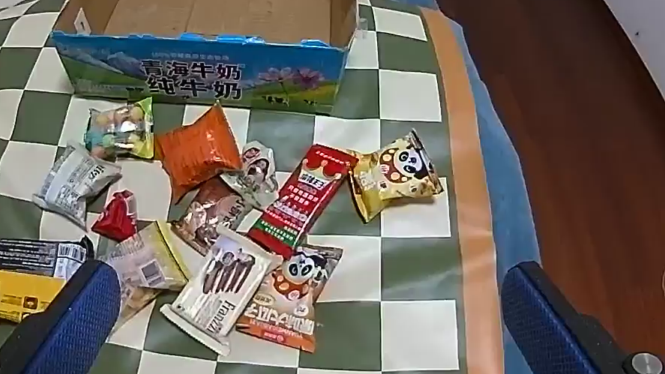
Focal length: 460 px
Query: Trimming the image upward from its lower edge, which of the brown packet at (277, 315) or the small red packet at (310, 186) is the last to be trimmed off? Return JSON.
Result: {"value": "the small red packet"}
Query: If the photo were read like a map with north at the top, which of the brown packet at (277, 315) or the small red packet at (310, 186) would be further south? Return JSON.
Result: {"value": "the brown packet"}
